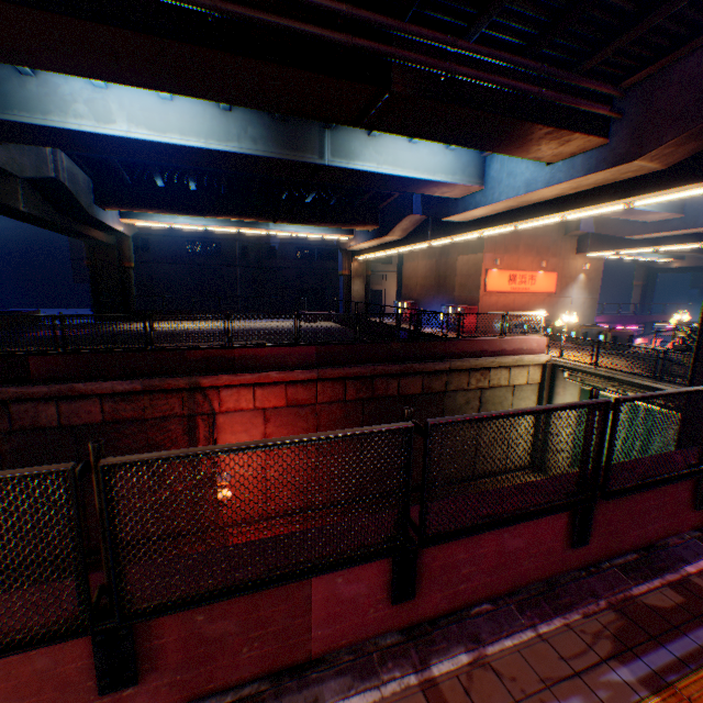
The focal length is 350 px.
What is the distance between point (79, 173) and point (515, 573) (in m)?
24.1

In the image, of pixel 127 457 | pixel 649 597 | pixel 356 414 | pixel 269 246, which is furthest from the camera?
pixel 269 246

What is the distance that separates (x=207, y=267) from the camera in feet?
136

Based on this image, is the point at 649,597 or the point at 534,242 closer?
the point at 649,597

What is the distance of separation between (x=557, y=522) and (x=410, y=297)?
3214 centimetres

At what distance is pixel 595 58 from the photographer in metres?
8.81

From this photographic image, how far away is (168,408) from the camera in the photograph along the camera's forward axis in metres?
12.2

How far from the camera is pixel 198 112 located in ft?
37.7

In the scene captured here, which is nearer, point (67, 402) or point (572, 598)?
point (572, 598)

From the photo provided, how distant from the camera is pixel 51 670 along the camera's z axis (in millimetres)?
2447

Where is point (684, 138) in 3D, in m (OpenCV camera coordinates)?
(8.53, -5.44, 8.99)

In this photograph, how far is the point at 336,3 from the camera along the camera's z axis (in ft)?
23.2

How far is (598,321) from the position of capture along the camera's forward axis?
3628 centimetres

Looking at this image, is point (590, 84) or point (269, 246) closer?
point (590, 84)

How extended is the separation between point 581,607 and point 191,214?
2569 centimetres

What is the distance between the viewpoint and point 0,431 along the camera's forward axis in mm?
10742

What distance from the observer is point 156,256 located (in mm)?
39625

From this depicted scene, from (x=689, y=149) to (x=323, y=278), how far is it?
3989 cm

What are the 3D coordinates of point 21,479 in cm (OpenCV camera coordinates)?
(-192, 75, 205)

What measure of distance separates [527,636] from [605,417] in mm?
2317

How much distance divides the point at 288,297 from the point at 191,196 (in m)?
24.0

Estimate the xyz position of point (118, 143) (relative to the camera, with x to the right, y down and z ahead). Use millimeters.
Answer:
(-7590, -6769, 11430)

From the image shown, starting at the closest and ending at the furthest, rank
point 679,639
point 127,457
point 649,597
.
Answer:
point 127,457, point 679,639, point 649,597
